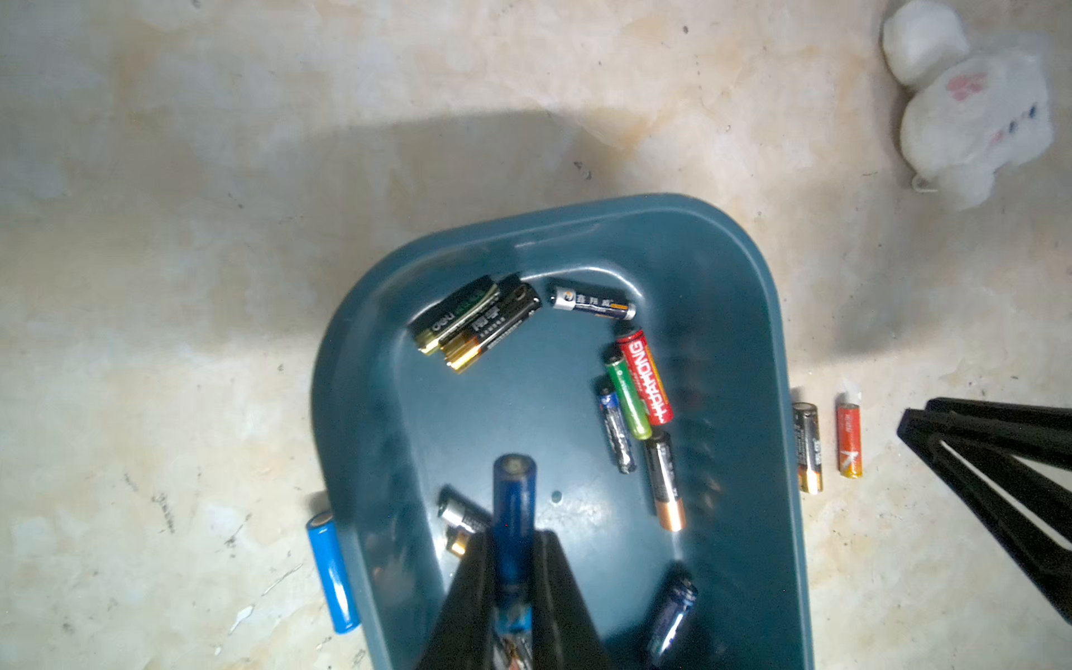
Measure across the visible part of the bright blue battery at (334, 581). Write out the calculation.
True size ≈ 5.1 cm
Edge pixels: (317, 514), (348, 632)
Size in the image = sqrt((348 - 317)^2 + (632 - 514)^2) = 122 px
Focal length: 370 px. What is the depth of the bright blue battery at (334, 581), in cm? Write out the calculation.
Depth = focal length * true size / size in the image = 370 * 5.1 / 122 = 15.5 cm
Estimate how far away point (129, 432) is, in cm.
15.0
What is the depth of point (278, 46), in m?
0.151
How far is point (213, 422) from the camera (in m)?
0.157
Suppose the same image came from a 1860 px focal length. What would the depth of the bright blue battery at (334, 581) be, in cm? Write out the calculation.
Depth = focal length * true size / size in the image = 1860 * 5.1 / 122 = 77.8 cm
